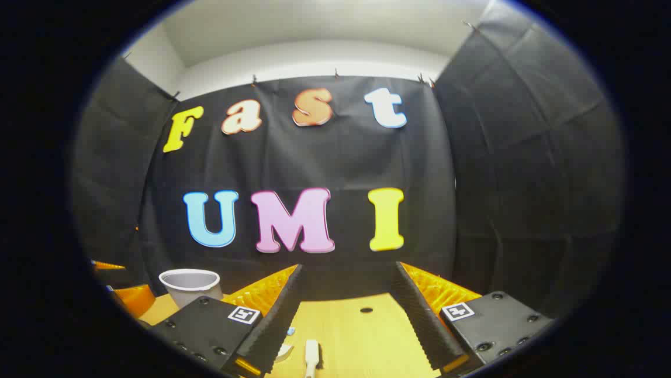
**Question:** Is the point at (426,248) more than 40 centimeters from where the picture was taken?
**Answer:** Yes

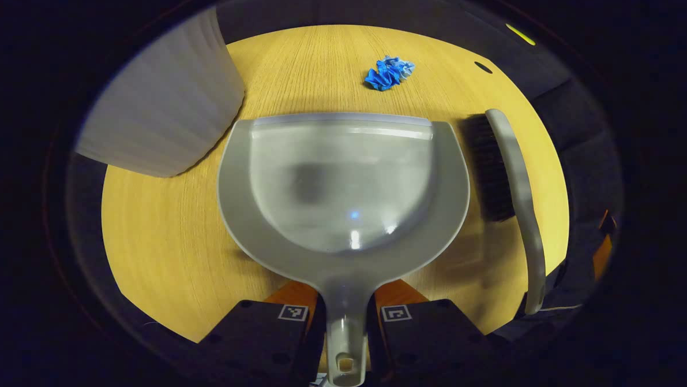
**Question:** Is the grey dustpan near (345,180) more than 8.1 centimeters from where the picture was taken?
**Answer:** Yes

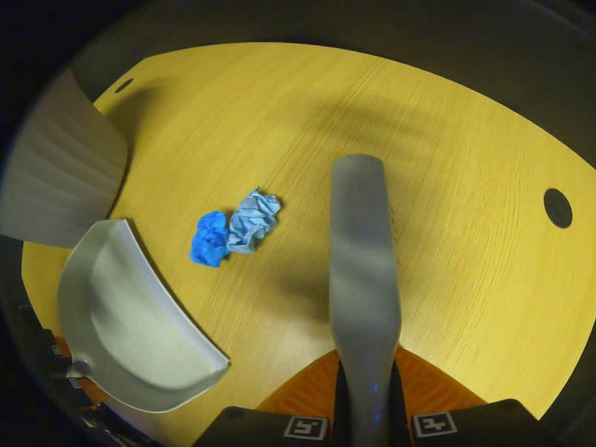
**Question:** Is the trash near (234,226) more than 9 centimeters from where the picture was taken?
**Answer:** Yes

